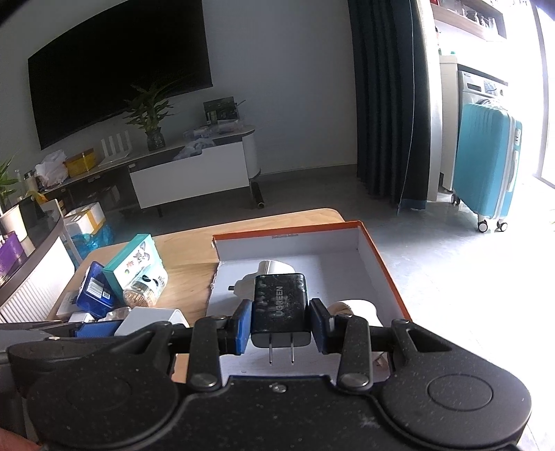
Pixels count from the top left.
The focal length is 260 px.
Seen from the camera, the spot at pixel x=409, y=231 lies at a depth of 1.059 m.
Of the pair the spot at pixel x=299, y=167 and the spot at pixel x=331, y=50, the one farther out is the spot at pixel x=299, y=167.
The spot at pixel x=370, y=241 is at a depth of 0.317 m.
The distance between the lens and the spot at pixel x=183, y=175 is 1.130 m.
